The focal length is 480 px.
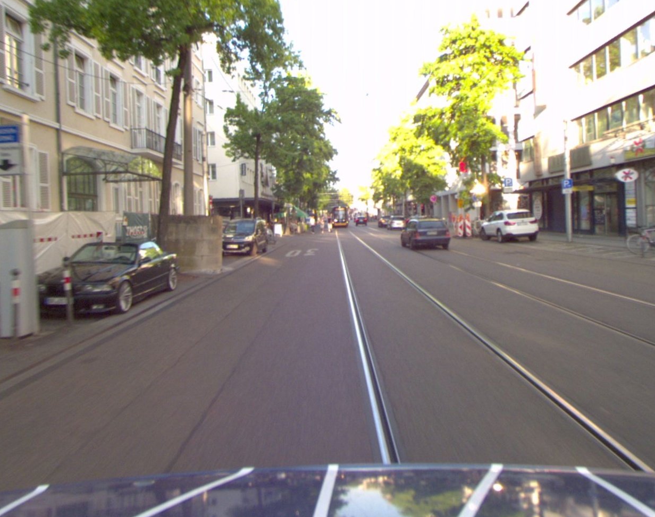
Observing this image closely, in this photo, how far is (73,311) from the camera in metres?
8.31

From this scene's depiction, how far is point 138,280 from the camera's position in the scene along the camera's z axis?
382 inches

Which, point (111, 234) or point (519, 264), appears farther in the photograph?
point (111, 234)

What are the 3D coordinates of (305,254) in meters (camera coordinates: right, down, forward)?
(-0.96, -0.21, 22.15)

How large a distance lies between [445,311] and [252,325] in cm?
328

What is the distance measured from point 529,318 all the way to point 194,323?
5.47 m

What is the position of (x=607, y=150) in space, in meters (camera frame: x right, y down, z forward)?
(14.05, -5.45, 23.63)

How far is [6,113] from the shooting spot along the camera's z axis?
13.3m

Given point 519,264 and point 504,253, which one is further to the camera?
point 504,253

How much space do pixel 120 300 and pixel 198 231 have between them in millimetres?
6867

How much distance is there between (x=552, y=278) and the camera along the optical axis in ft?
38.9

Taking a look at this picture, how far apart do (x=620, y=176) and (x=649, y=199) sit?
5.26 feet

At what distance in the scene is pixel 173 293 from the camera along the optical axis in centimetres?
1175

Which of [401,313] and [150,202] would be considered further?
[150,202]

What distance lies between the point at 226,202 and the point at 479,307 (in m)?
41.3

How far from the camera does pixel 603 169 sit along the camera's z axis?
24920 mm

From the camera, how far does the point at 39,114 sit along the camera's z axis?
49.3 feet

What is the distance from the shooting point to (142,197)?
23665 mm

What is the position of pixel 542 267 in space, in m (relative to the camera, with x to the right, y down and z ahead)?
(6.30, 0.22, 14.09)

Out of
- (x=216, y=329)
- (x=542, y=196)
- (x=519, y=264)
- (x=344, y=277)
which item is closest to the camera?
(x=216, y=329)

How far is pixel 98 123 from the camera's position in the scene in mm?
18788

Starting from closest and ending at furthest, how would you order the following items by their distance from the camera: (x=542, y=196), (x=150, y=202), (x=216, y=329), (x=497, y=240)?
(x=216, y=329) → (x=150, y=202) → (x=497, y=240) → (x=542, y=196)

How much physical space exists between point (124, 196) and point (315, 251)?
9016 mm
